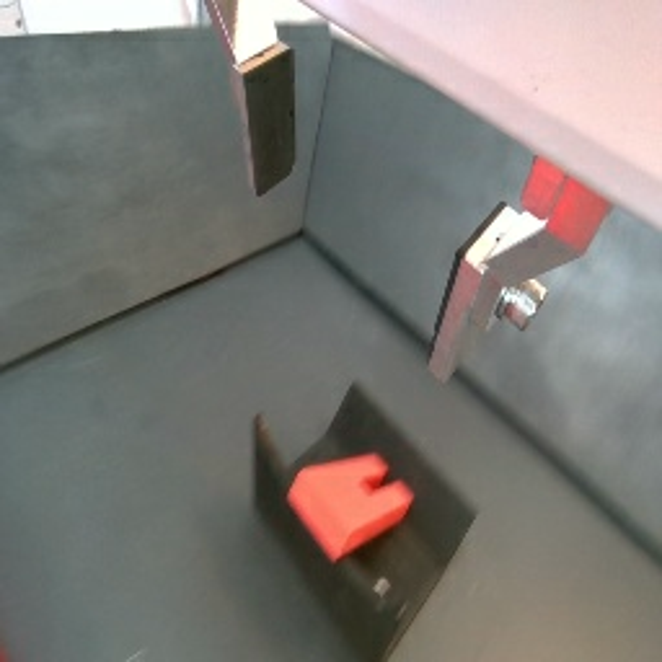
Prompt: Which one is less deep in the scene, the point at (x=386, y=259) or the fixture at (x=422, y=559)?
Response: the fixture at (x=422, y=559)

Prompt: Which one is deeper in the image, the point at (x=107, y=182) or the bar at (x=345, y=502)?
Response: the point at (x=107, y=182)

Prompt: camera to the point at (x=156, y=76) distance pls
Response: 430 mm

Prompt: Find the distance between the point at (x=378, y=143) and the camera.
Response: 505 mm

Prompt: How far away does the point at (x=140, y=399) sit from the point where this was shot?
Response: 348 mm

